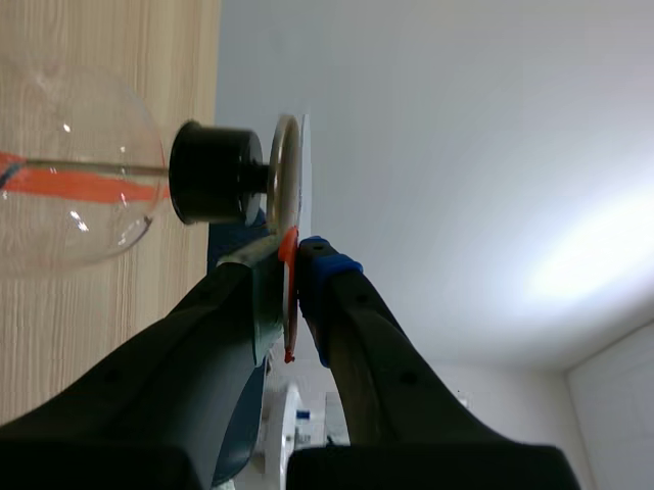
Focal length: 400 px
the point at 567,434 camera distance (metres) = 2.46
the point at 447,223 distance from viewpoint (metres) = 1.52
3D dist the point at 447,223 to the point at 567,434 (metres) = 1.89
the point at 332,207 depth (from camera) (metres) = 1.49
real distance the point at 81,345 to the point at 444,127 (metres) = 1.12
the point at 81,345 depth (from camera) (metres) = 0.27
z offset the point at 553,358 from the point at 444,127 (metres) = 1.35
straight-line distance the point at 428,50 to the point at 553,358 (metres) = 2.28
